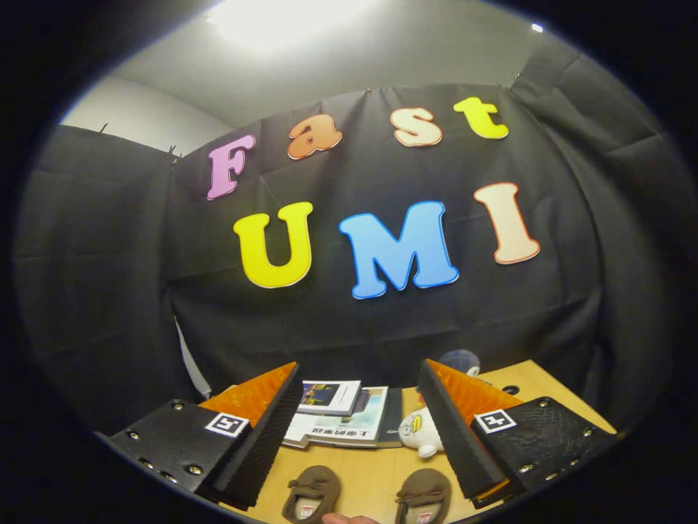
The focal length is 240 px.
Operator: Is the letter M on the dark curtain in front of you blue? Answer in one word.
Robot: Yes
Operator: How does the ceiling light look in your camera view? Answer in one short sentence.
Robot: The ceiling light is overexposed and appears as a bright white glare.
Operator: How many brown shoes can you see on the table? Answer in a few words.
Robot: Two shoes
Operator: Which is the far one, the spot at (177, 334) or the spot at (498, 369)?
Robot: the spot at (177, 334)
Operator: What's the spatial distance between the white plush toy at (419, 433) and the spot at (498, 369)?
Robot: ~0.437 m
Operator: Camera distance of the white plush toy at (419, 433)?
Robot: ~0.325 m
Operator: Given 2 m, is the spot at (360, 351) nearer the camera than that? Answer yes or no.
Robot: yes
